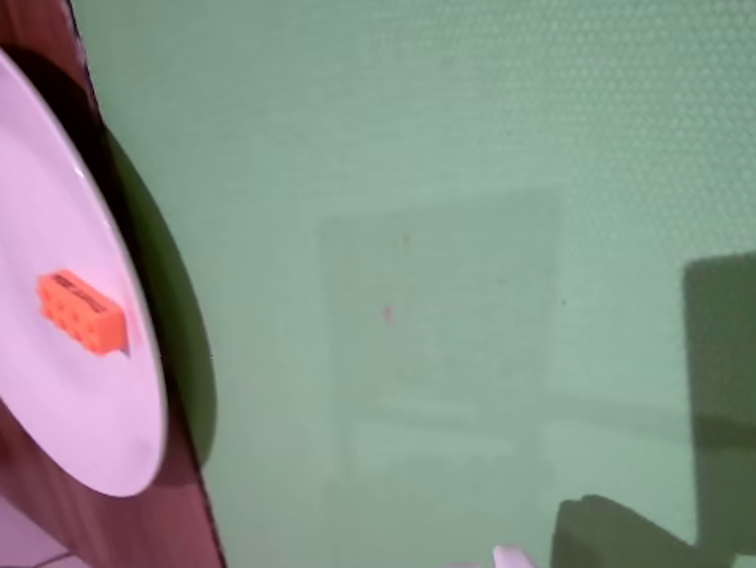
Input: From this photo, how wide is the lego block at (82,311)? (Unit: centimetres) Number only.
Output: 2.0
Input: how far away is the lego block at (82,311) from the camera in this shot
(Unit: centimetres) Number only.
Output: 19.9
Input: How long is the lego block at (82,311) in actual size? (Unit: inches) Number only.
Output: 1.5
